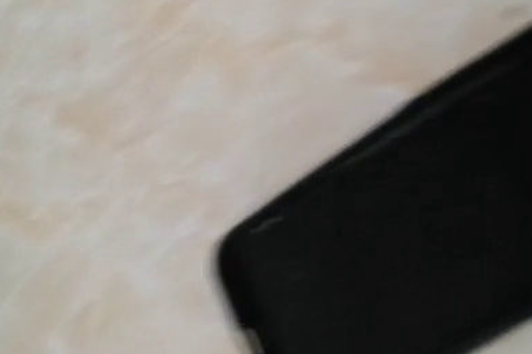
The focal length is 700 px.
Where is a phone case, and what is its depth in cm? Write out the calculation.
Location: (424, 240)
Edges: (384, 123), (511, 325)
Size in the image = sqrt((511 - 384)**2 + (325 - 123)**2) = 239 px
Physical size ~ 7.6 cm
Distance from the camera = focal length * physical size / size in the image = 700 * 7.6 / 239 = 22.3 cm
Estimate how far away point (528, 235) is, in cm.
20.1
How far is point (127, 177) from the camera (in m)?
0.282
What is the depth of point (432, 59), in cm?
22.9
